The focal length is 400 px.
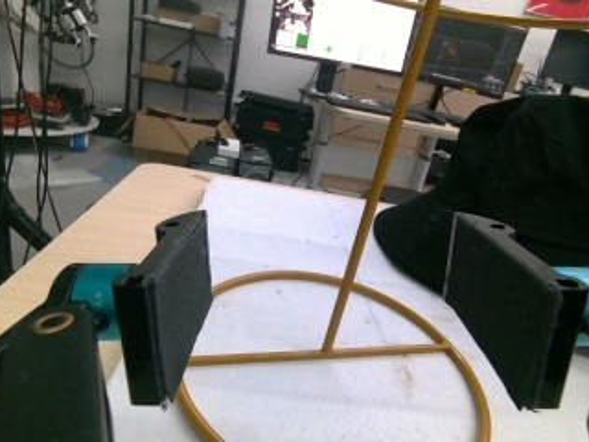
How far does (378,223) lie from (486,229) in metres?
0.292

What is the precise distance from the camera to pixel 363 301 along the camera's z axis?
0.277 m

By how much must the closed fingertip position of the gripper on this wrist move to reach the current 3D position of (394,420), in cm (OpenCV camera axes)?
(3.8, 8.5, 7.1)

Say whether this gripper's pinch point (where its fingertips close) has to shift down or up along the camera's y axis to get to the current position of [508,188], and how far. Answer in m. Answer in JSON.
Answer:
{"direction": "up", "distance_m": 0.034}

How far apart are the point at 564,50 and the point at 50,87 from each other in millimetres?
3620

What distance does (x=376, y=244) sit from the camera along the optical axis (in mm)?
372

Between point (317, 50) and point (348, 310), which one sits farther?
point (317, 50)

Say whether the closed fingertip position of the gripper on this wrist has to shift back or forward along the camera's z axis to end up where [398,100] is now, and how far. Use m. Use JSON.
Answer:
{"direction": "forward", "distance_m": 0.054}

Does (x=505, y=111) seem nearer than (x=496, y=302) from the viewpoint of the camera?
No

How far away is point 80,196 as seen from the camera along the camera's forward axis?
1.951 metres

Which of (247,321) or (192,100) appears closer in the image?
(247,321)

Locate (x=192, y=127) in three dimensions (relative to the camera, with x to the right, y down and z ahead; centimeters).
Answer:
(-63.2, -57.6, 246.5)

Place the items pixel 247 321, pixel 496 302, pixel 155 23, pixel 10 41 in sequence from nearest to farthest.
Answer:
pixel 496 302, pixel 247 321, pixel 10 41, pixel 155 23

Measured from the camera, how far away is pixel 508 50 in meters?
1.877

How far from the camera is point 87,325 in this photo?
2.41 inches

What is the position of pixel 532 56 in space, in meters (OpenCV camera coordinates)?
(1.720, -1.191, 2.878)

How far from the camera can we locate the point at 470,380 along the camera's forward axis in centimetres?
21.6

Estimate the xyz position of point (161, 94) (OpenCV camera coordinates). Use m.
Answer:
(-1.070, -1.011, 3.185)

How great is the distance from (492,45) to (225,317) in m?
2.092

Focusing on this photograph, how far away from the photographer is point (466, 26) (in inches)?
72.34

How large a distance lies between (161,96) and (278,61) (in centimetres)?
98.2

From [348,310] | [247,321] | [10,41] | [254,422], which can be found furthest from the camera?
[10,41]

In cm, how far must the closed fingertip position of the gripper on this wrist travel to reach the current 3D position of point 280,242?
23.0

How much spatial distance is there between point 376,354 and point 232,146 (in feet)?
5.254

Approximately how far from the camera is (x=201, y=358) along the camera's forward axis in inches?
7.73

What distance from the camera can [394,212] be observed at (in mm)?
385

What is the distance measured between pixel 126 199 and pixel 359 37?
5.199ft
